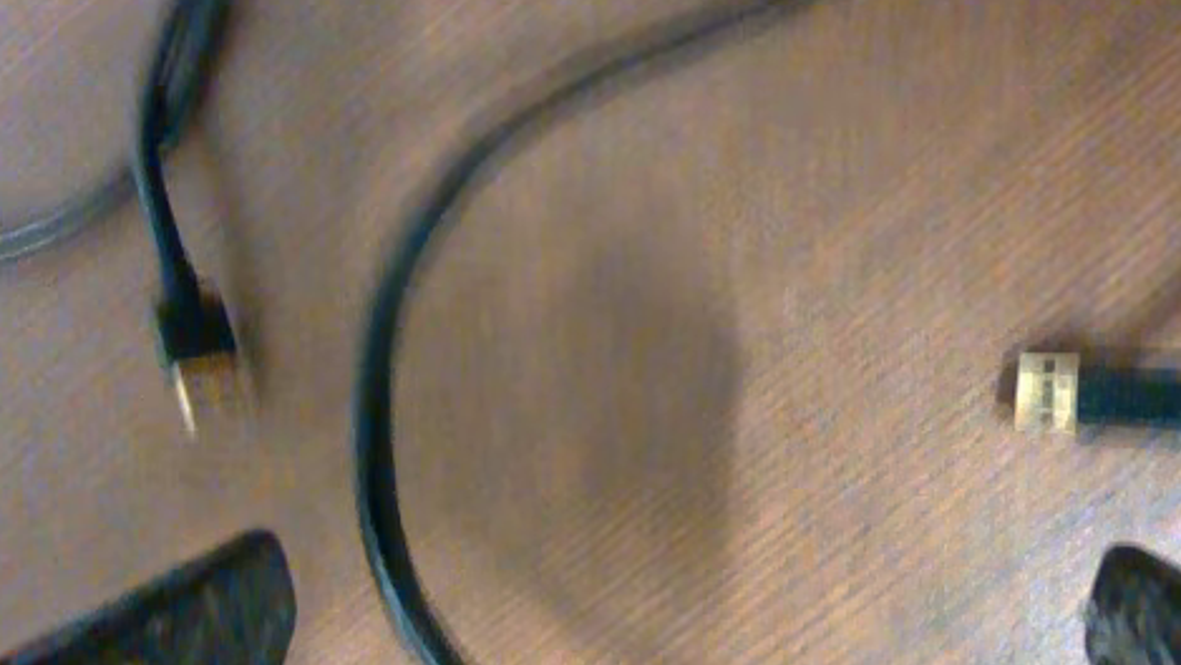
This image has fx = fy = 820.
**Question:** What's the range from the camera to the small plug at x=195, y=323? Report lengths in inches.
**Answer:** The depth is 8 in.

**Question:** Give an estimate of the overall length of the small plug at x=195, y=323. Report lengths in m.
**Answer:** I'd put the small plug at x=195, y=323 at 0.03 m.

